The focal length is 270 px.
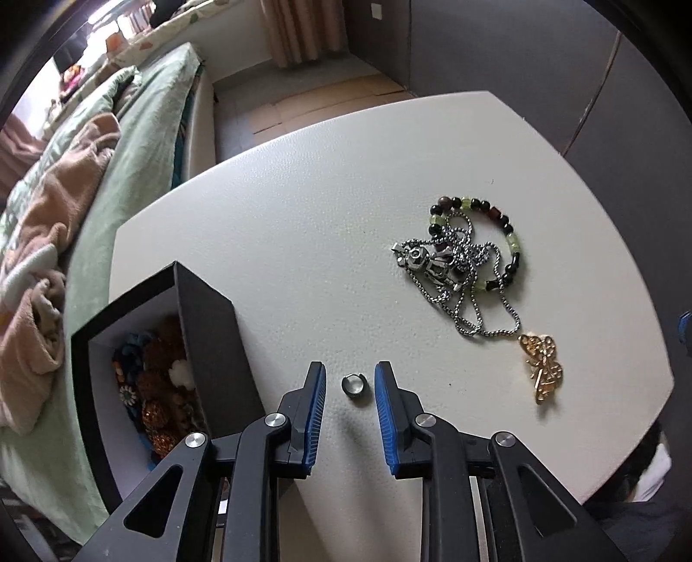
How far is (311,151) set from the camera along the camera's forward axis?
18.9 centimetres

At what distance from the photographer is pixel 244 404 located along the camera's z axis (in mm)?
115

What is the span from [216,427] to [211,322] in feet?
0.174

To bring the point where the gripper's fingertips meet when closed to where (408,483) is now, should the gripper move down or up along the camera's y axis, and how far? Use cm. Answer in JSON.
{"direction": "down", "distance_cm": 6.0}

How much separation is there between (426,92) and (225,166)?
98.2cm

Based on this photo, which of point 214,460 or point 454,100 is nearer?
point 214,460

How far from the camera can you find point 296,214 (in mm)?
170

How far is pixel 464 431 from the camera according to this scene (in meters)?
0.118

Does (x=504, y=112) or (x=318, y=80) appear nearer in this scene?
(x=504, y=112)

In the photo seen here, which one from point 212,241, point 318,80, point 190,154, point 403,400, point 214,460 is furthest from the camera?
point 318,80

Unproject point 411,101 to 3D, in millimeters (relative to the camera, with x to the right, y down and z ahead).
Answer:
(62, -194, 201)

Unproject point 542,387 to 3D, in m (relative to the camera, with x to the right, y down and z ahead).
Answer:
(0.107, 0.048, 0.113)

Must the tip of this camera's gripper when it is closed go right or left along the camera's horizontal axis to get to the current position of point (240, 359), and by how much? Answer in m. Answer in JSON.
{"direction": "left", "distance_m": 0.058}

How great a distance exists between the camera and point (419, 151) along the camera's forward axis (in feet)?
0.583

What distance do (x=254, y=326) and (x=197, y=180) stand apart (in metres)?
0.158

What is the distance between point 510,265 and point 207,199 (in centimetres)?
22.8

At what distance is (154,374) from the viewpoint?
0.396 feet

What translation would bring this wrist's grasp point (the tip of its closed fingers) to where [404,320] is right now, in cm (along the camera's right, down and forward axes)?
(3.1, -2.4, 1.1)

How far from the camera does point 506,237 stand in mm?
148

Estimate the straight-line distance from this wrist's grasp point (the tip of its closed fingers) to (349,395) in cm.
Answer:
1.4

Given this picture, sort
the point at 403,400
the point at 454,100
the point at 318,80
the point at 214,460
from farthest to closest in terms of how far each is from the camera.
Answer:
the point at 318,80 > the point at 454,100 > the point at 403,400 > the point at 214,460

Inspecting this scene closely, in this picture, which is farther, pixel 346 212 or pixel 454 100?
pixel 454 100

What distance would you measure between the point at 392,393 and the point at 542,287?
0.395 feet

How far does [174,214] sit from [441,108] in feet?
0.866

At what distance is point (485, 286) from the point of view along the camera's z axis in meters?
0.138

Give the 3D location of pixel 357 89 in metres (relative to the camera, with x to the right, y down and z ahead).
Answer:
(0.042, -0.935, 0.908)

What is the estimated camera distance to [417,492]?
0.110 metres
